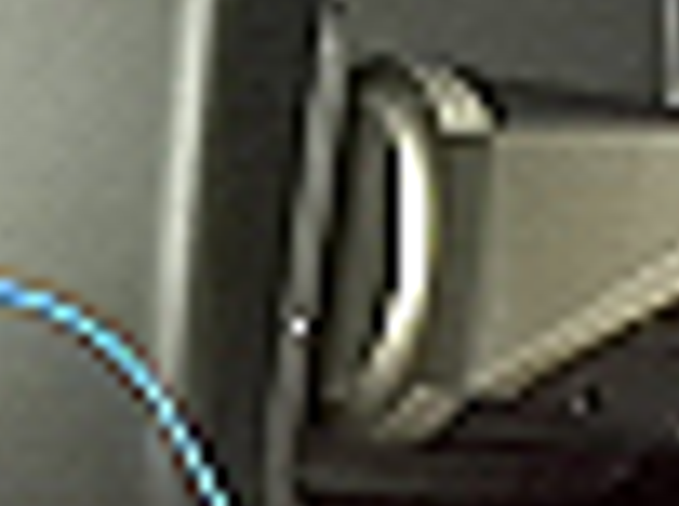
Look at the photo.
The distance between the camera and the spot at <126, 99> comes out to 38.9 cm.
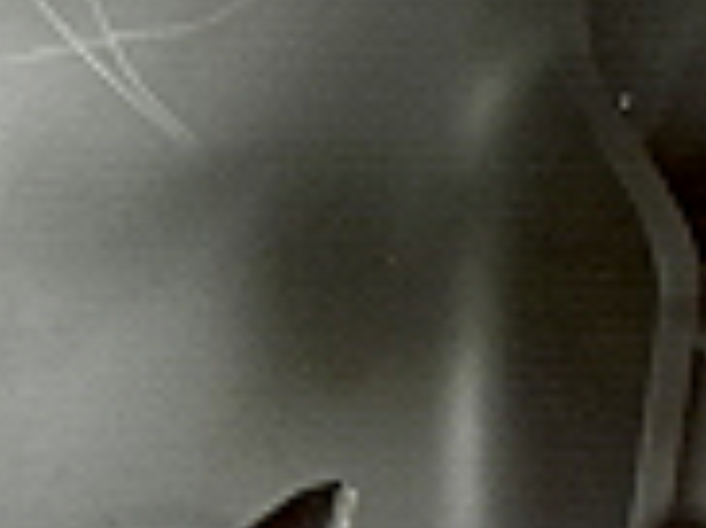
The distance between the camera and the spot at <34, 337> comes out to 15.4 cm.
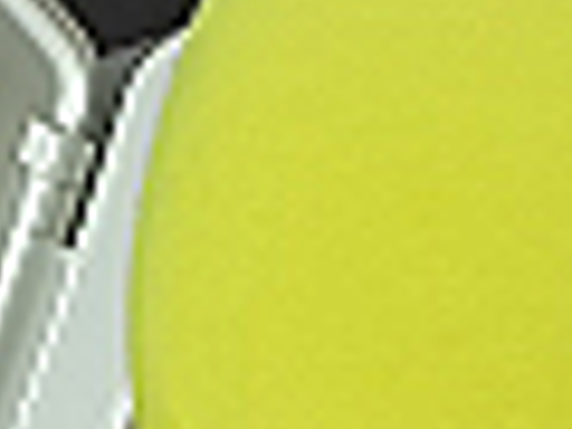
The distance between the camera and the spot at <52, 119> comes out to 34.4 cm.
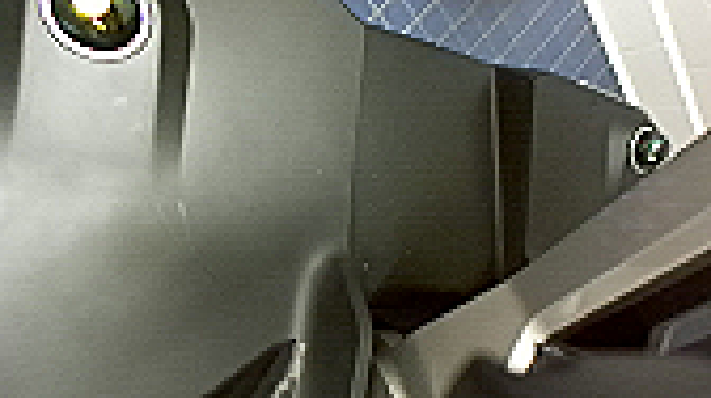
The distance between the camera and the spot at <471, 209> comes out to 36.7 cm.
